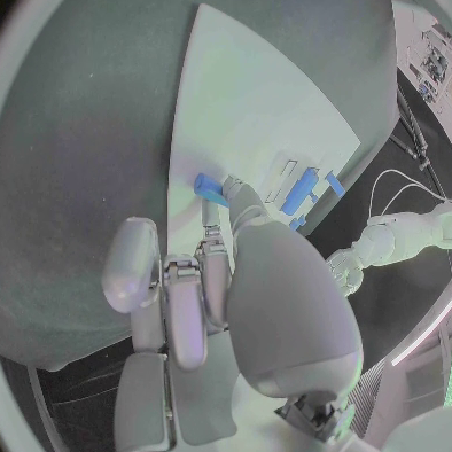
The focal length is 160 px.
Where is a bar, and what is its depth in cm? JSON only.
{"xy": [299, 189], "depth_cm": 19.1}
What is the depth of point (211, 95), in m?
0.075
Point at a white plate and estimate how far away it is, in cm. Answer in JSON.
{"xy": [254, 90], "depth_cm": 8.7}
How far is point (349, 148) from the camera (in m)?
0.264
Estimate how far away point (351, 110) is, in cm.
17.0
